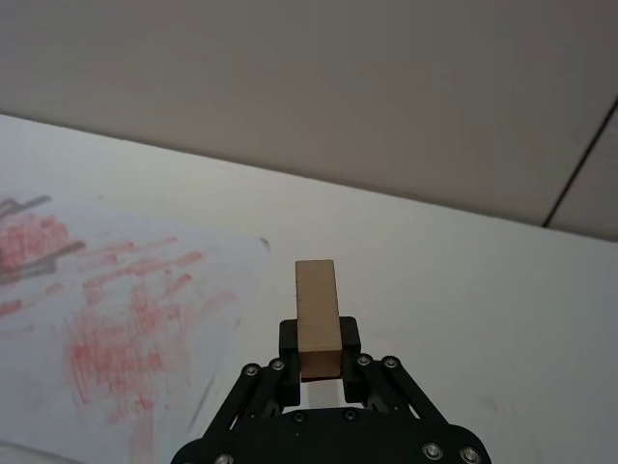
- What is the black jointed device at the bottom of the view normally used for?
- Gripping and picking up objects
- Note to self: check how much farther the white tabletop at <463, 290> is from the camera than the point at <317, 315>. In cm, please.
- 17 cm
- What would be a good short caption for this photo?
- Robot gripper holding a wooden block
- Give me the range from the camera to the point at <80, 207>. In cm, please.
- 37 cm
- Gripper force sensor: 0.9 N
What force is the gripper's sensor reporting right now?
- The gripper force sensor reads 0.9 N.
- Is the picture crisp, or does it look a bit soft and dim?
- A bit soft and dim
- Camera distance of the point at <511, 200>? In cm, please.
- 38 cm
